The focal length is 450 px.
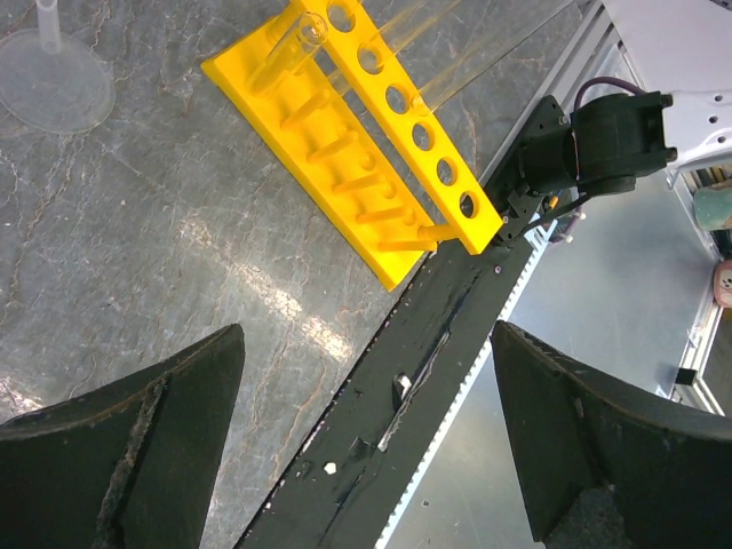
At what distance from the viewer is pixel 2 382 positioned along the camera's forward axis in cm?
26.1

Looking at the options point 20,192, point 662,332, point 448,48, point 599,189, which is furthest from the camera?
point 662,332

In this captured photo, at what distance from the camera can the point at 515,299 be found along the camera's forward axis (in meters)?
0.505

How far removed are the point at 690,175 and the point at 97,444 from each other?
3.065 ft

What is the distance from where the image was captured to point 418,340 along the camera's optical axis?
1.409 ft

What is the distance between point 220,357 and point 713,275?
0.945 meters

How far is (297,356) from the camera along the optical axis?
36.4 cm

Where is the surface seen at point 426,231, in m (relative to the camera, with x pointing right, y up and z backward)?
(0.048, 0.040, -0.407)

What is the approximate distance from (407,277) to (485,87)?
0.237 m

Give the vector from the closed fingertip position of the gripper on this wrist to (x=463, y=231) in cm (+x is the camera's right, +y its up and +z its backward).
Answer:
(7.1, 5.3, -19.3)

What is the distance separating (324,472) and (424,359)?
0.137 metres

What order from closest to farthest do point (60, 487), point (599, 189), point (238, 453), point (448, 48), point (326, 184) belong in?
1. point (60, 487)
2. point (238, 453)
3. point (326, 184)
4. point (599, 189)
5. point (448, 48)

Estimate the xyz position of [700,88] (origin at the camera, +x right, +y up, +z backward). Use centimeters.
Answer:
(47.1, 27.0, -63.7)

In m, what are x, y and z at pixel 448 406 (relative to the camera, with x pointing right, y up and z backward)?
(0.076, -0.130, -0.447)

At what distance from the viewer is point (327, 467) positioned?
37.3 cm

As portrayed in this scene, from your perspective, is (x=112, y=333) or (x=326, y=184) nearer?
(x=112, y=333)

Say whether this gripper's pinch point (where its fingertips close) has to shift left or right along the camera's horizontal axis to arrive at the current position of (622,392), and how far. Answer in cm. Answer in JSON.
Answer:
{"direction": "right", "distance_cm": 5.1}

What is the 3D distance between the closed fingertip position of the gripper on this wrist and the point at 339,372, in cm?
24.5

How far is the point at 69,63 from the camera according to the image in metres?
0.282

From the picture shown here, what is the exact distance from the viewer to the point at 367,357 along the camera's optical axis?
40.0 cm

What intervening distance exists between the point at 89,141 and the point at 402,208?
21.4 cm

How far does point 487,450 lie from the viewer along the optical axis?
47.7 cm

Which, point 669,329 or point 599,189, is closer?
point 599,189

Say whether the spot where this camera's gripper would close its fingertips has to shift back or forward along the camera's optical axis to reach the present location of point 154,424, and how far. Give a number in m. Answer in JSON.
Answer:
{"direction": "back", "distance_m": 0.062}

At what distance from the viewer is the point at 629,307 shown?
0.643m

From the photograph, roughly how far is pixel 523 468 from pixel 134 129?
0.312m

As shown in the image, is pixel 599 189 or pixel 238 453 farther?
pixel 599 189
